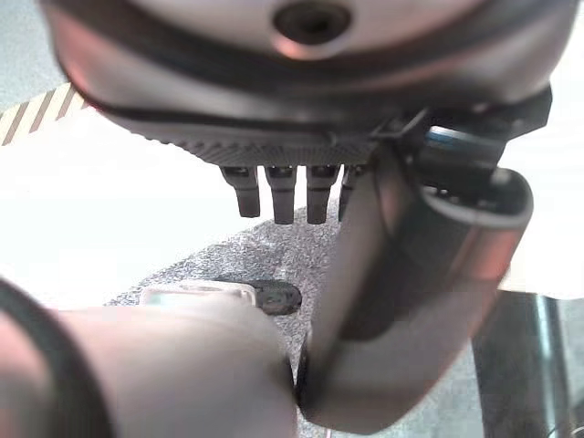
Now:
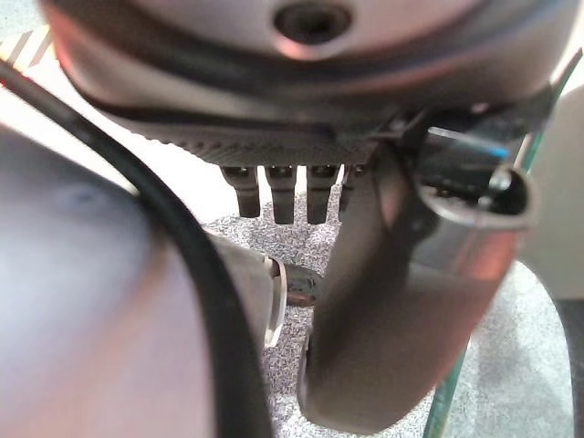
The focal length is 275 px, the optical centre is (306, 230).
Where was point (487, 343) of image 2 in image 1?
hidden
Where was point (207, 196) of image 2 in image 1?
[194, 230]
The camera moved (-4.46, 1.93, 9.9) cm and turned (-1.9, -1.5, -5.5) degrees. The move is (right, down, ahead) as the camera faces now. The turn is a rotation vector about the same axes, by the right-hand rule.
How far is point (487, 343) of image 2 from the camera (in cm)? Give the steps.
Match in image 1: hidden, so can't triangulate
Estimated depth ≈ 52.4 cm
